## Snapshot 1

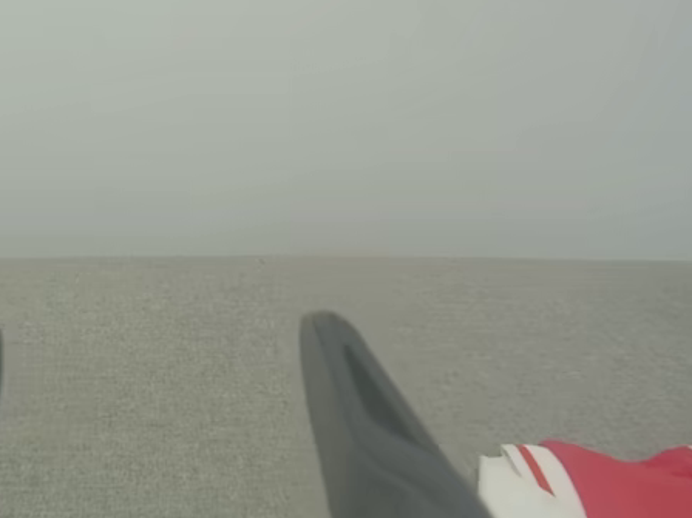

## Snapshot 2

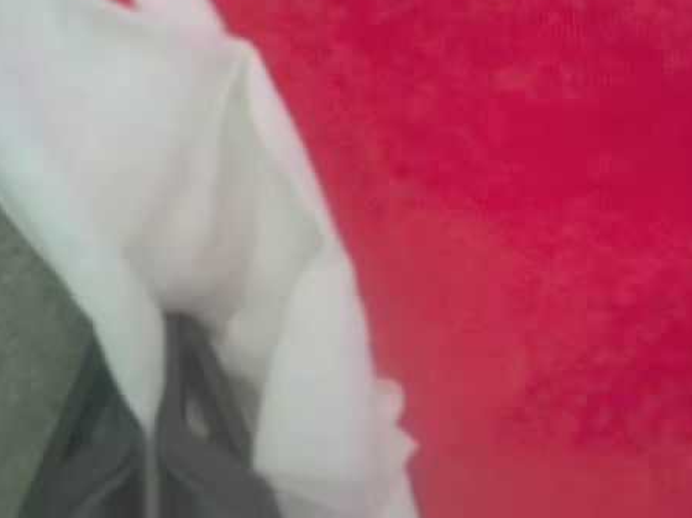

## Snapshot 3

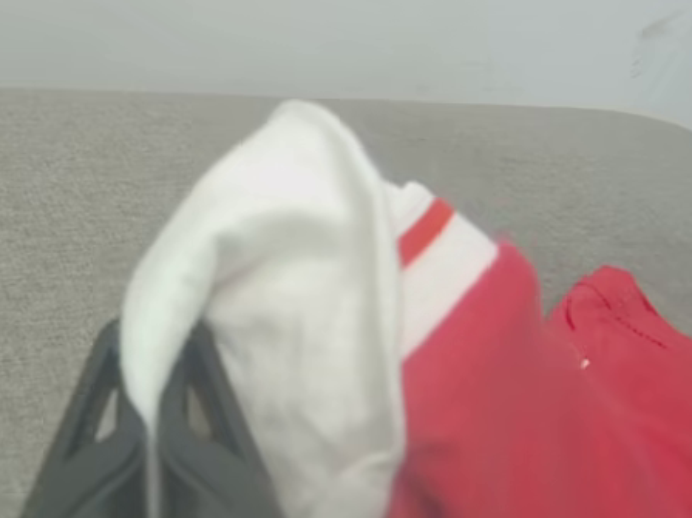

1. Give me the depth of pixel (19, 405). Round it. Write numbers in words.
twenty-one centimetres
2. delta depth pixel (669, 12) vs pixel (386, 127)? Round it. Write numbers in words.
forty-one centimetres
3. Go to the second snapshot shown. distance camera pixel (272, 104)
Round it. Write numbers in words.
nine centimetres
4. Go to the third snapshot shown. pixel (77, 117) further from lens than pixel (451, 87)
no
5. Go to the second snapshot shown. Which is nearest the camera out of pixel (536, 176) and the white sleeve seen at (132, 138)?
the white sleeve seen at (132, 138)
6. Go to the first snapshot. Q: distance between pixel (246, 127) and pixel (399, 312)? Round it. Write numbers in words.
twenty-five centimetres
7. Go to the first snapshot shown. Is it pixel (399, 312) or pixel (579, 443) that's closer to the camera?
pixel (579, 443)
